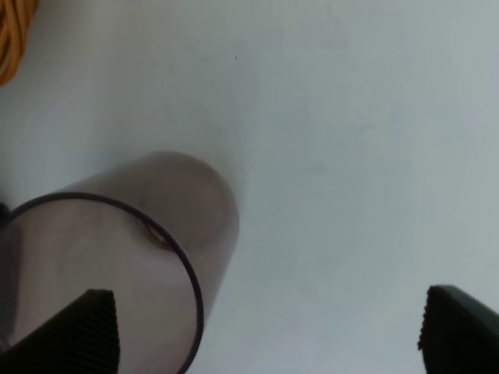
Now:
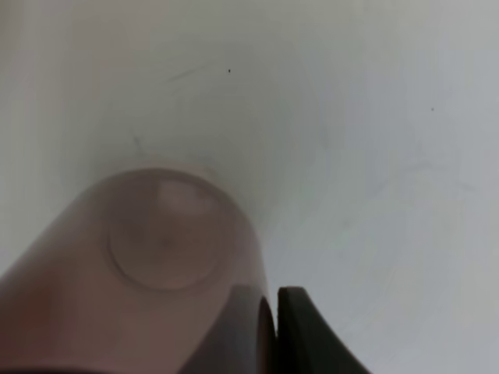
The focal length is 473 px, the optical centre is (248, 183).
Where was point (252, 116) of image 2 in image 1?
[264, 87]
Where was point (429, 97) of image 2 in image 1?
[391, 72]
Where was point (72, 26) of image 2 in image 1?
[134, 21]
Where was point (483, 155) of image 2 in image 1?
[431, 114]
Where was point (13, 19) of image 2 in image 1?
[90, 16]
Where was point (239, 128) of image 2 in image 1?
[255, 96]
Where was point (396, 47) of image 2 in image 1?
[367, 36]
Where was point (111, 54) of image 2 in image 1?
[162, 42]
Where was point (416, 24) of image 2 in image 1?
[381, 20]
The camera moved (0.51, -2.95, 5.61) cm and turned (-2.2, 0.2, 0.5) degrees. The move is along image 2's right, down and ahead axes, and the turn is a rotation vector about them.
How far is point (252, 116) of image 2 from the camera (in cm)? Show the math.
In image 1: (264, 87)
Lens distortion: small
With the camera's turn undone = (264, 87) rotated by (2.2, -0.2, -0.5) degrees = (262, 68)
Disparity in y = 68 − 116 = -48 px
Pixels from centre = 68 − 183 = -115 px
Depth = (focal length × move down − pixels from centre × move ahead) / disparity = (473 × (-2.95) − (-115) × 5.61) / (-48) = (-1395.35 − (-645.15)) / (-48) = -750.2 / (-48) = 15.6 cm
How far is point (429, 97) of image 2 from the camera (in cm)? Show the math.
In image 1: (391, 72)
Lens distortion: small
With the camera's turn undone = (391, 72) rotated by (2.2, -0.2, -0.5) degrees = (390, 52)
Disparity in y = 52 − 97 = -45 px
Pixels from centre = 52 − 183 = -131 px
Depth = (focal length × move down − pixels from centre × move ahead) / disparity = (473 × (-2.95) − (-131) × 5.61) / (-45) = (-1395.35 − (-734.91)) / (-45) = -660.44 / (-45) = 14.7 cm
